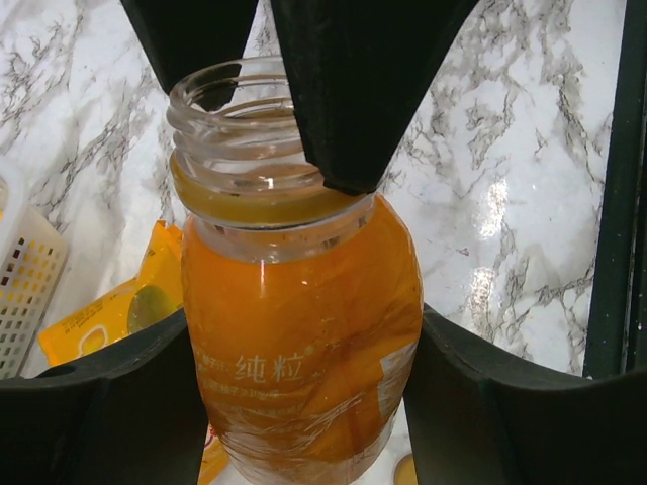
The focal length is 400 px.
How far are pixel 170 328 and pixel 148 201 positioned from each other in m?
0.31

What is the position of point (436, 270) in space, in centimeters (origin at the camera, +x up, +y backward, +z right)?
(-2.0, -34.2, 9.5)

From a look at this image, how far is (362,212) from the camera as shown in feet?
0.25

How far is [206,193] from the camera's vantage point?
0.07 m

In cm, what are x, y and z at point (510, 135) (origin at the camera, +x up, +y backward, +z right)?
(10.5, -37.1, 17.3)

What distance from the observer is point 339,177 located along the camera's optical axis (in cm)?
6.0

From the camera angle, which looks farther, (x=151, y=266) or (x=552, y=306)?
(x=552, y=306)

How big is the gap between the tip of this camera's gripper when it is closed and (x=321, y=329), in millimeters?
74

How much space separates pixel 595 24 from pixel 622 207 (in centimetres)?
19.7

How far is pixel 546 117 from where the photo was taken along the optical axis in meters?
0.37

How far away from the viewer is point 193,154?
7.0 cm

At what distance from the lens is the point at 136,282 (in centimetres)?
28.4

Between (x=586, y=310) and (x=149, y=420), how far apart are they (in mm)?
350

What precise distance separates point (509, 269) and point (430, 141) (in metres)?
0.14

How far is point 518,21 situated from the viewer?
0.41 meters

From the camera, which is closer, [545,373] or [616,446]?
[616,446]

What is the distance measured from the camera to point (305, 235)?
2.79 inches

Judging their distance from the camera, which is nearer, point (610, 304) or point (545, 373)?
point (545, 373)

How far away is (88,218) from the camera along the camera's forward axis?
37.8 centimetres

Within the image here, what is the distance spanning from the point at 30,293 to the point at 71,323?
0.07 meters

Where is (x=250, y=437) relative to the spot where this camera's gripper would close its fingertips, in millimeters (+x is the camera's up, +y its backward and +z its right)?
(-25, 58, -11)

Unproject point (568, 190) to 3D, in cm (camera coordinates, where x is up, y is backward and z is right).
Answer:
(5.1, -35.3, 21.8)

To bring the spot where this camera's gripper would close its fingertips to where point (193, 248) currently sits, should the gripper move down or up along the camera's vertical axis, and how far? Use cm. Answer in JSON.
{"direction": "up", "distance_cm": 1.9}

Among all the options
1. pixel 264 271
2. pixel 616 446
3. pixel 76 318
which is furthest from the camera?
pixel 76 318

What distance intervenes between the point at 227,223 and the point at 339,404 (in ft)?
0.16

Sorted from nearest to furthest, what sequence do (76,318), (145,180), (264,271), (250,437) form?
(264,271), (250,437), (76,318), (145,180)

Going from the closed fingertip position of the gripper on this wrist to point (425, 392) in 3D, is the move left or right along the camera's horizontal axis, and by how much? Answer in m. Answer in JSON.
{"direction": "right", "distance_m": 0.032}
